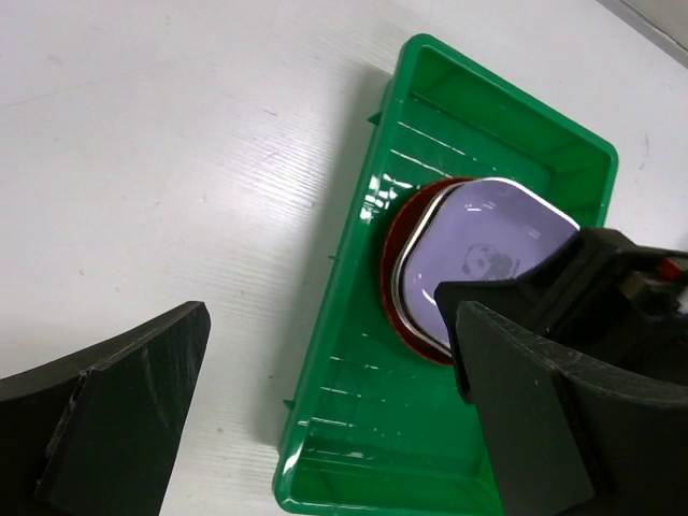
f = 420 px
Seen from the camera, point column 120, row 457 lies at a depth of 3.7 inches.
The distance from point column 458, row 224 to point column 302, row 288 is 5.6 inches.
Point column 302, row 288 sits 13.9 inches from the camera.
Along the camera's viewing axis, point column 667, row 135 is 20.6 inches out.
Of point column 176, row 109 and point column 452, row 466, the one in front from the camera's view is point column 176, row 109.
